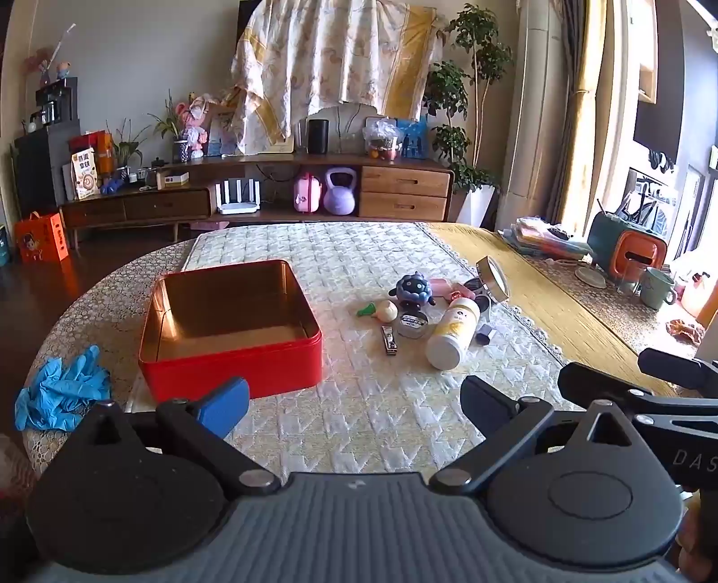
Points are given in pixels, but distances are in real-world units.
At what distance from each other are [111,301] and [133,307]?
6.2 centimetres

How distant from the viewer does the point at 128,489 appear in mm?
45

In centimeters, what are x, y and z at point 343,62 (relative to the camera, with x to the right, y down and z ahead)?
(-6.2, -131.0, 152.5)

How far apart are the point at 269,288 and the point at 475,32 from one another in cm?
188.2

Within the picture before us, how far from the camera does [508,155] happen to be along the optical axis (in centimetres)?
176.9

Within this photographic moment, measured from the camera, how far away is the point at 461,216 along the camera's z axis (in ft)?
6.192

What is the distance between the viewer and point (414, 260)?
625 mm

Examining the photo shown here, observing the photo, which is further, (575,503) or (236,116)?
(236,116)

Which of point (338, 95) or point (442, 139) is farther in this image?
point (442, 139)

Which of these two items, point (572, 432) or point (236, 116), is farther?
point (236, 116)

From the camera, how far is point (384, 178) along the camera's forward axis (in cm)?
172.7

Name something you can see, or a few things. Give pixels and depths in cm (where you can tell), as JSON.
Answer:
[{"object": "wooden sideboard", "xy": [269, 189], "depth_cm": 198.5}, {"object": "small round tin", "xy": [413, 323], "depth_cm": 41.9}, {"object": "round mirror", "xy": [493, 278]}, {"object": "red tin box", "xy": [234, 358], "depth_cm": 28.2}, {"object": "blue fuzzy toy", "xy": [413, 289], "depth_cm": 45.3}, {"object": "nail clipper", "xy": [389, 341], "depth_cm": 40.0}]

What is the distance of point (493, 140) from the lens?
1781 mm

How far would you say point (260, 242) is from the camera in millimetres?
639

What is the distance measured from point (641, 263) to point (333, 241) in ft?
2.346

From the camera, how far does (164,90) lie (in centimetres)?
155.5

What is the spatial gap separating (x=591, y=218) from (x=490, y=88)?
977 mm

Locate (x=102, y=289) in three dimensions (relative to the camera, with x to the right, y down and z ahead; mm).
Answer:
(-446, -16, 470)
